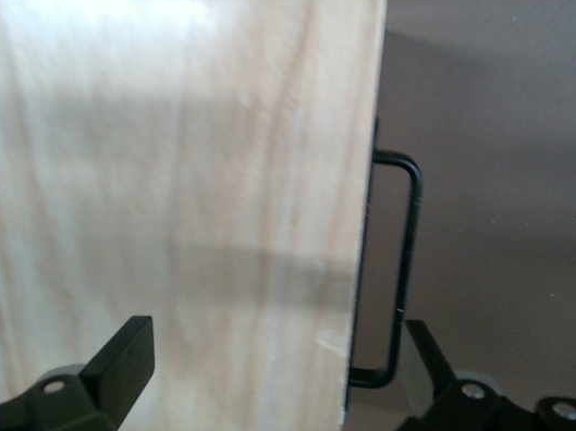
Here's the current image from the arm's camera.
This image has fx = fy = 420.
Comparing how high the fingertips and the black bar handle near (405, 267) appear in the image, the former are lower.
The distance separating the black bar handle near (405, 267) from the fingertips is 12.7 cm.
